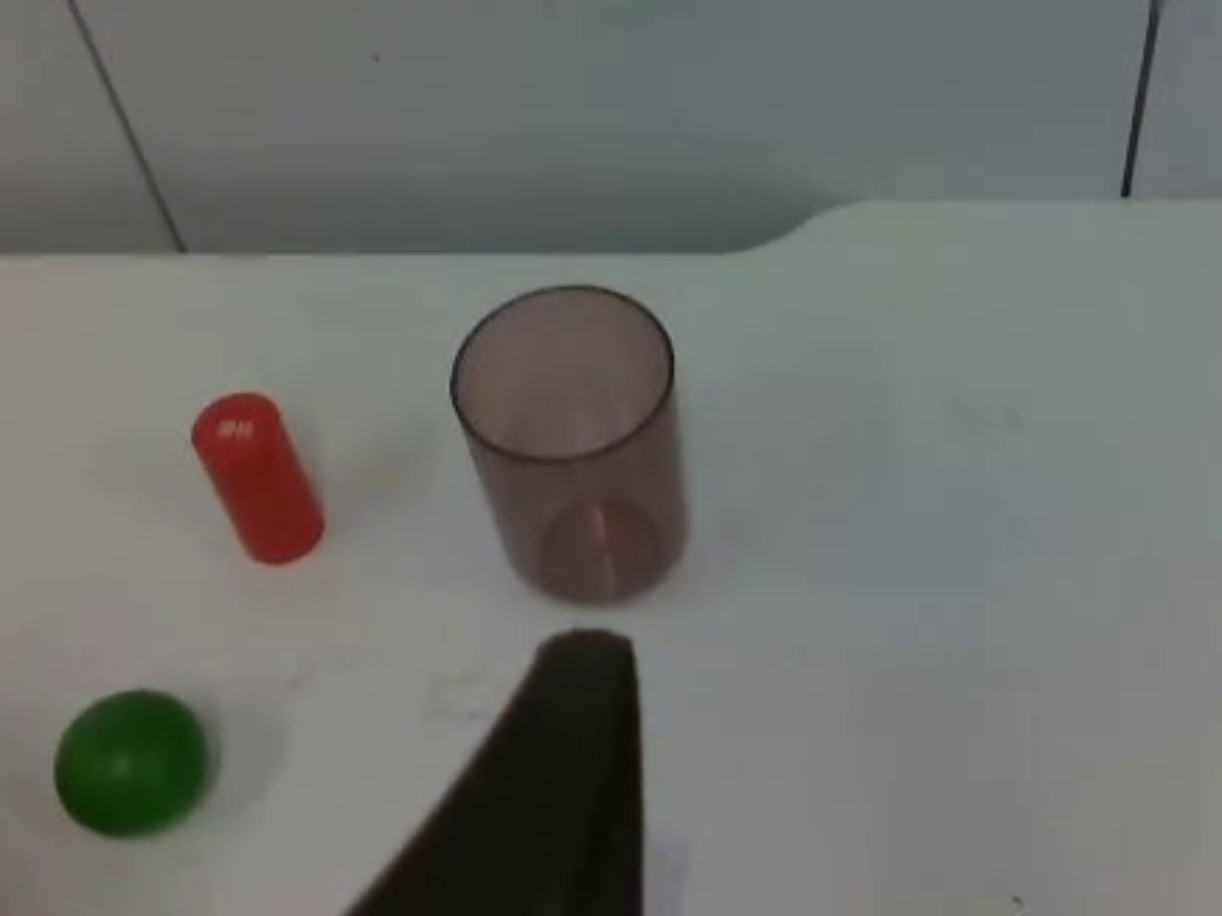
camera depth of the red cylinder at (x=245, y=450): 57 centimeters
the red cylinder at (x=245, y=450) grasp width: 3 centimeters
